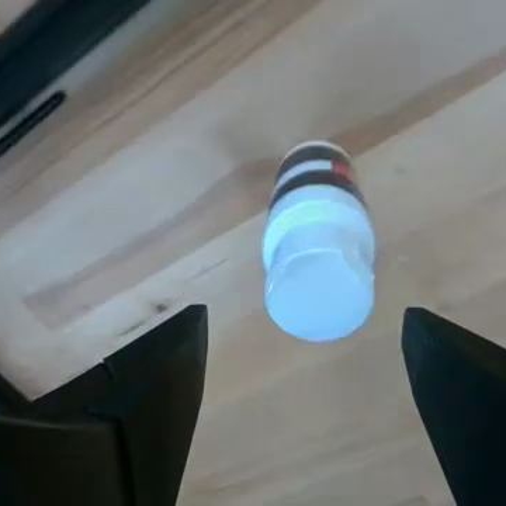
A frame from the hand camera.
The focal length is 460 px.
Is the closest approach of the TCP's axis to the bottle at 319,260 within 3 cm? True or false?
True.
